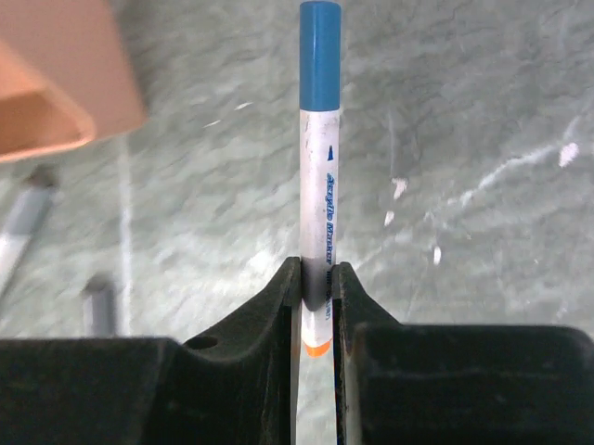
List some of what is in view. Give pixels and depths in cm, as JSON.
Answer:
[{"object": "slim white marker", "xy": [319, 185], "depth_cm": 12.8}]

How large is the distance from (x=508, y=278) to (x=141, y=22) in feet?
0.68

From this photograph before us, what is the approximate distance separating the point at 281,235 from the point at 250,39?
0.291ft

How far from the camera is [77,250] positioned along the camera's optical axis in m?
0.21

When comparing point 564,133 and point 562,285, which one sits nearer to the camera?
point 564,133

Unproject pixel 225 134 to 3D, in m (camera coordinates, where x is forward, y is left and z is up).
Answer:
(0.185, 0.032, 0.040)

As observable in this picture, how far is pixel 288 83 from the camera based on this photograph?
174mm

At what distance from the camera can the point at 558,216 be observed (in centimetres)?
18.1

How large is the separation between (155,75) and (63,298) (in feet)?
0.43

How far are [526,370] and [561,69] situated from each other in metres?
0.18

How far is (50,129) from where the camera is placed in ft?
0.62

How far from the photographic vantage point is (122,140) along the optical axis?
0.628 feet

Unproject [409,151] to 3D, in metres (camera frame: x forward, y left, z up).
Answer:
(0.179, -0.051, 0.032)

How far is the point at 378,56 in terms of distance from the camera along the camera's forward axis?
16.6 cm

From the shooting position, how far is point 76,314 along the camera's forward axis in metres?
0.23

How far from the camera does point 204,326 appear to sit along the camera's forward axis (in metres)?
0.23

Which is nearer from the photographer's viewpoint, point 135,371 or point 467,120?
point 135,371
